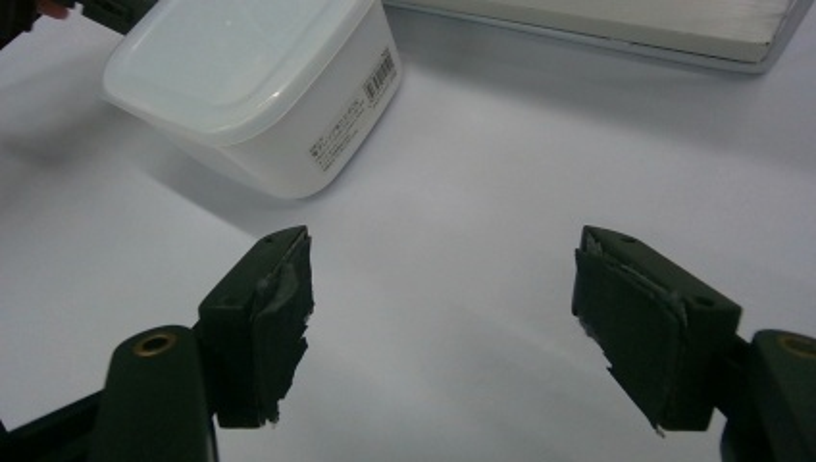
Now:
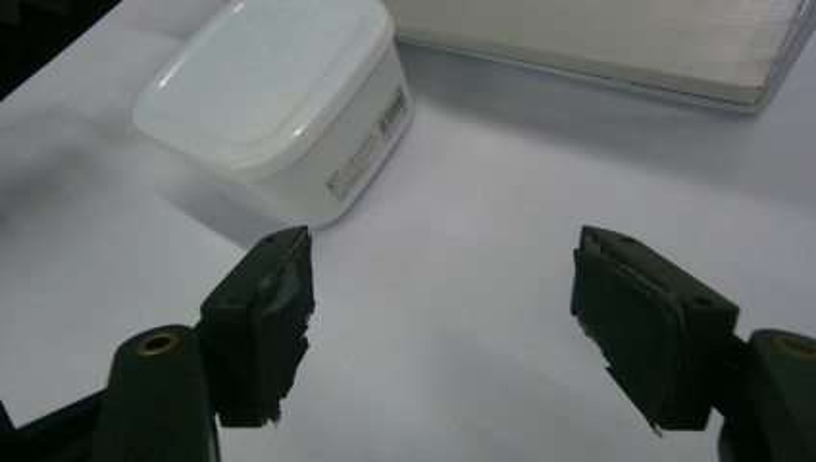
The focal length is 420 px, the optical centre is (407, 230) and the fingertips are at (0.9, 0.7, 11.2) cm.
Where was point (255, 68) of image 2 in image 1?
[232, 28]
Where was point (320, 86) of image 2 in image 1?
[300, 45]
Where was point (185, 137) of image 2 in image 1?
[158, 102]
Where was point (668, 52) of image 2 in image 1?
[671, 9]
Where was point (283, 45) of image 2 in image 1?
[262, 3]
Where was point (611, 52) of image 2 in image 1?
[610, 10]
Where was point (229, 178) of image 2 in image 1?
[205, 143]
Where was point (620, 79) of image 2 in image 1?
[619, 39]
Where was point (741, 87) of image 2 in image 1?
[748, 44]
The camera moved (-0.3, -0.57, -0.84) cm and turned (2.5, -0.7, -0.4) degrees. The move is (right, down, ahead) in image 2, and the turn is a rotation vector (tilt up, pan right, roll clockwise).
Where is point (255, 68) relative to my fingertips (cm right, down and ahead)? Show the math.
Match in image 1: (232, 28)
Lens distortion: small
With the camera's turn undone = (232, 28) rotated by (-2.5, 0.7, 0.4) degrees = (243, 50)
Parallax in y = 50 − 68 = -18 px
Pixels from centre = 50 − 230 = -180 px
Depth = (focal length × move down − pixels from centre × move ahead) ÷ parallax = (420 × (-0.57) − (-180) × (-0.84)) ÷ (-18) = (-239.4 − 151.2) ÷ (-18) = -390.6 ÷ (-18) = 21.7 cm
Right of the camera = (x − centre x) × depth ÷ focal length = (255 − 407) × 21.7 ÷ 420 = -7.9 cm
Down from the camera = (y − centre y) × depth ÷ focal length = (68 − 230) × 21.7 ÷ 420 = -8.4 cm
Offset = (right, down, depth) − fingertips = (-7.9, -8.4, 21.7) − (0.9, 0.7, 11.2) = (-8.8, -9.1, 10.5) cm
Between the fingers? no
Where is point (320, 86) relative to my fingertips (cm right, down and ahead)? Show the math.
Match in image 1: (300, 45)
Lens distortion: small
With the camera's turn undone = (300, 45) rotated by (-2.5, 0.7, 0.4) degrees = (309, 66)
Parallax in y = 66 − 86 = -20 px
Pixels from centre = 66 − 230 = -164 px
Depth = (focal length × move down − pixels from centre × move ahead) ÷ parallax = (420 × (-0.57) − (-164) × (-0.84)) ÷ (-20) = (-239.4 − 137.76) ÷ (-20) = -377.16 ÷ (-20) = 18.9 cm
Right of the camera = (x − centre x) × depth ÷ focal length = (320 − 407) × 18.9 ÷ 420 = -3.9 cm
Down from the camera = (y − centre y) × depth ÷ focal length = (86 − 230) × 18.9 ÷ 420 = -6.5 cm
Offset = (right, down, depth) − fingertips = (-3.9, -6.5, 18.9) − (0.9, 0.7, 11.2) = (-4.8, -7.2, 7.7) cm
Between the fingers? no
